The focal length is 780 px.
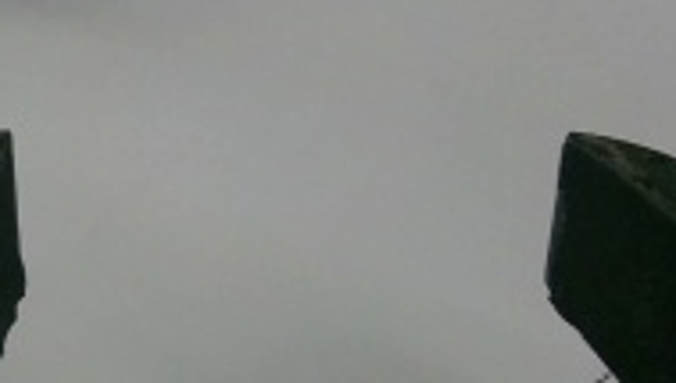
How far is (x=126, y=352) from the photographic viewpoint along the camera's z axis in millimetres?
239

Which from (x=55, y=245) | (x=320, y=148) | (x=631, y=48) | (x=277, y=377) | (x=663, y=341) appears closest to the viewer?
(x=663, y=341)

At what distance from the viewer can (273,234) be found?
0.879ft

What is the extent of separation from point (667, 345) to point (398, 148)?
20.9 cm

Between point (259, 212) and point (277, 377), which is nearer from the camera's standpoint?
point (277, 377)

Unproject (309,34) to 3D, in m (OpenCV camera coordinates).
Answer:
(-0.013, -0.068, 0.332)

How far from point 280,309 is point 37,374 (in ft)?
0.26

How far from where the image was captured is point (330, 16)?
13.32 inches

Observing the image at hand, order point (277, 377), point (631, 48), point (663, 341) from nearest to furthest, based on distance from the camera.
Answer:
point (663, 341) < point (277, 377) < point (631, 48)

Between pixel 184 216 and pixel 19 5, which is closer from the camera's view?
pixel 184 216

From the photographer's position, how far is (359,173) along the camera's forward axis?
285 millimetres

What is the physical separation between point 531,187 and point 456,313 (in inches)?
2.26

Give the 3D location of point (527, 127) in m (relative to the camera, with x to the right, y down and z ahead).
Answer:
(0.068, -0.024, 0.299)

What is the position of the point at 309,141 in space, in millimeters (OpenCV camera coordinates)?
(-12, -19, 294)

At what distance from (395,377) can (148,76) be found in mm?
159

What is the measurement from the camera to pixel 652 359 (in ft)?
0.29

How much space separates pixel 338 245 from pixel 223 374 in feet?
0.19

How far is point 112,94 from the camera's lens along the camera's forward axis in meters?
0.31

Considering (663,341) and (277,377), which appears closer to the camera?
(663,341)

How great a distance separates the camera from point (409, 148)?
0.959 feet

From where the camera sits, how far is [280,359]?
240 mm

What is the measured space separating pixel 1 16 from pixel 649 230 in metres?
0.33

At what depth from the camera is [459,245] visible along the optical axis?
26.7 cm
